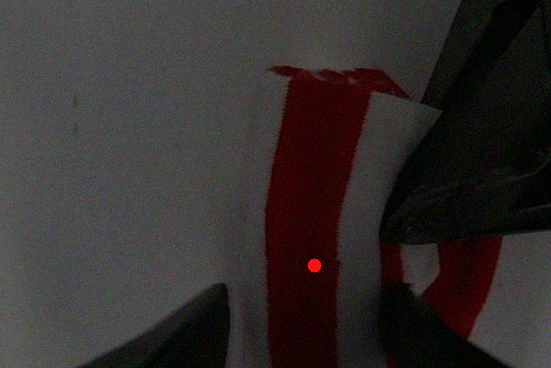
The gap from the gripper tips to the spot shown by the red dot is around 2 centimeters.
